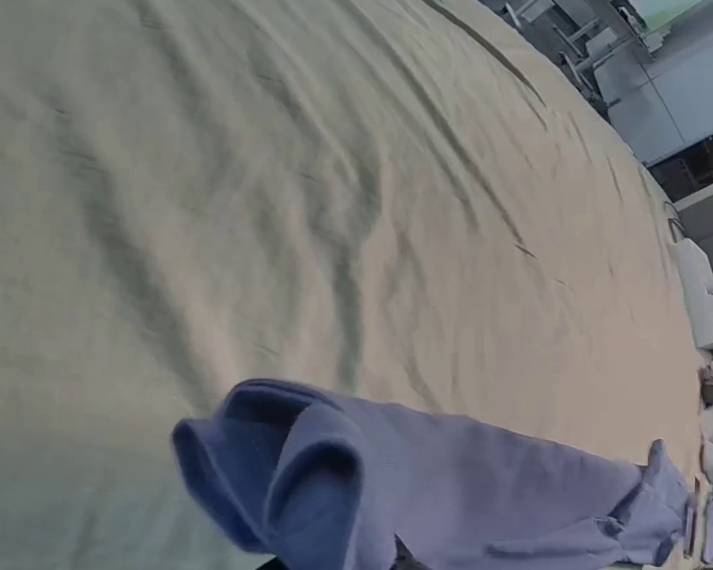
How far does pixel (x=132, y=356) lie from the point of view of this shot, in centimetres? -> 19.3
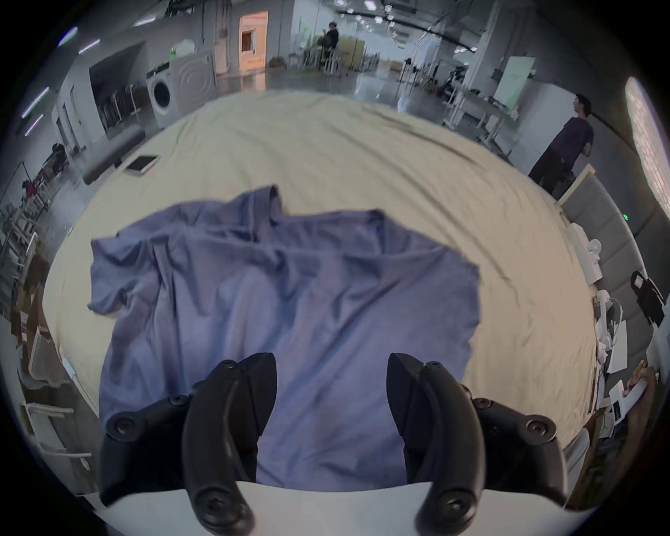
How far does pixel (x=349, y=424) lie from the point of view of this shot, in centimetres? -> 14.5
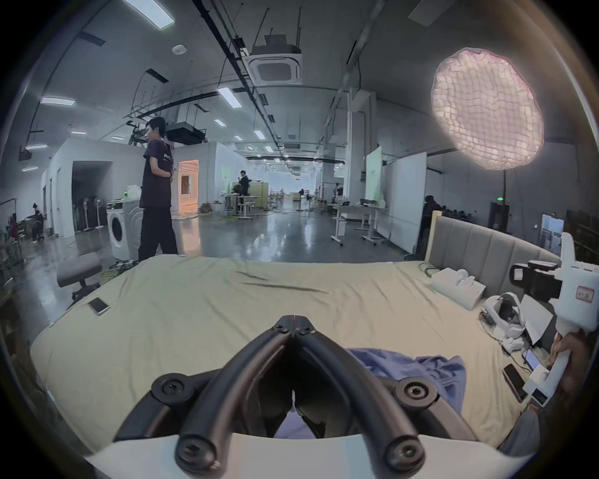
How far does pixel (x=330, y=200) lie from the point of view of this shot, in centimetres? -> 684.9
